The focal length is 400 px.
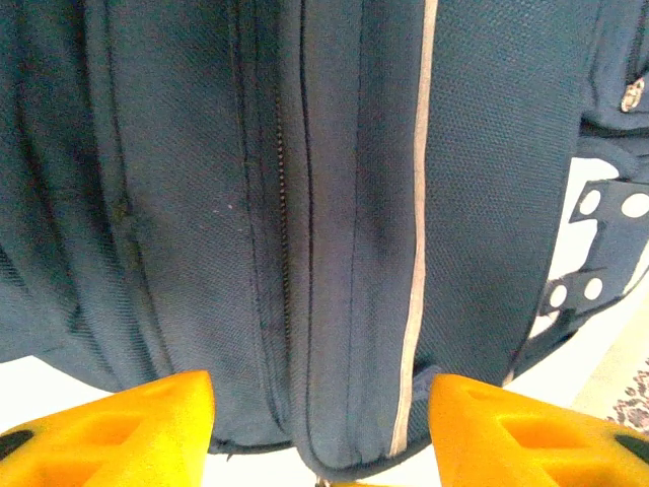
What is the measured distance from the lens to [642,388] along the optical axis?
658 mm

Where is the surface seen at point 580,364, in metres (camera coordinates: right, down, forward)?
(0.401, 0.180, 0.602)

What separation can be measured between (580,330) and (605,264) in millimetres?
350

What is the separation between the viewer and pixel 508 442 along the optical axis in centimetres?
6.2

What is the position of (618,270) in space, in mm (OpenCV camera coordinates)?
(200, 16, 263)

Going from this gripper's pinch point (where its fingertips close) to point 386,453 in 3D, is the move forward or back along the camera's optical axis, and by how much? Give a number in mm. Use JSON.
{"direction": "forward", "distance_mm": 67}

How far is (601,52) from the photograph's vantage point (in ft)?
0.590

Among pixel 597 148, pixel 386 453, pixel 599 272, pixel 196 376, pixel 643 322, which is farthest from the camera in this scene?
pixel 643 322

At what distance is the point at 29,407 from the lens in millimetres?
179

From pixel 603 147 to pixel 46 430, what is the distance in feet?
0.843

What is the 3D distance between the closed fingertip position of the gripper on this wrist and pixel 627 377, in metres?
0.809

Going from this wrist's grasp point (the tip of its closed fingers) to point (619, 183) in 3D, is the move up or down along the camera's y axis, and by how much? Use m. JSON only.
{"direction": "up", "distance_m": 0.070}

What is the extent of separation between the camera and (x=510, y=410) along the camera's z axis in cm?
7.3

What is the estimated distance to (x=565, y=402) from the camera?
2.088 ft

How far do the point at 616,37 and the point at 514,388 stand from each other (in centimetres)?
42.4

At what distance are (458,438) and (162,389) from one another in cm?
5.9

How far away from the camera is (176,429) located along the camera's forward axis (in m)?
0.072

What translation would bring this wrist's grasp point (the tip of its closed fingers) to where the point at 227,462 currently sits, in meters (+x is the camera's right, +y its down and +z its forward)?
(-0.061, 0.109, 0.169)

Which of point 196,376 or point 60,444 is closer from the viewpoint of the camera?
point 60,444

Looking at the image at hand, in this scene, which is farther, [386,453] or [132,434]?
[386,453]

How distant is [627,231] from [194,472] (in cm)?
28.0

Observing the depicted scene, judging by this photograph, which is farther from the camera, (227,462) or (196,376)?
(227,462)

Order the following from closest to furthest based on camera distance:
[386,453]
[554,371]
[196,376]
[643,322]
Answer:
[196,376] < [386,453] < [554,371] < [643,322]

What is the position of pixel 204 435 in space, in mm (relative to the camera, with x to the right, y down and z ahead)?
(-25, 42, 88)

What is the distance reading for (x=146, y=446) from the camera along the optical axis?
0.061 meters

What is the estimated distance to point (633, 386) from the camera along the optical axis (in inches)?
26.24
